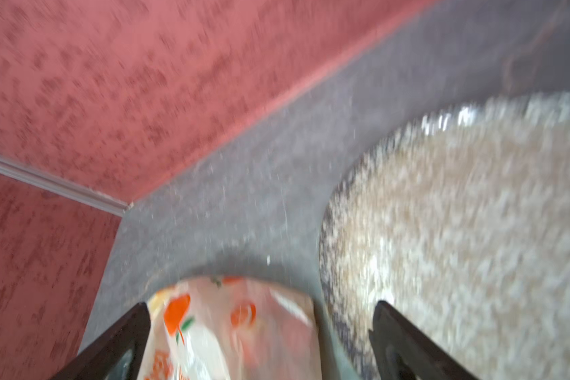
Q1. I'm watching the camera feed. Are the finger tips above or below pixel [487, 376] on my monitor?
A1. The finger tips appear above pixel [487, 376] in the image.

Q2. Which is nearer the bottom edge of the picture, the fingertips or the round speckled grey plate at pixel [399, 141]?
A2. The fingertips are nearer the bottom of the picture than the round speckled grey plate at pixel [399, 141].

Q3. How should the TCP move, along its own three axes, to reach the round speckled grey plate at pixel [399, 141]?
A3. The fingertips need to go 158 mm to the right, 18 mm up and 189 mm forward.

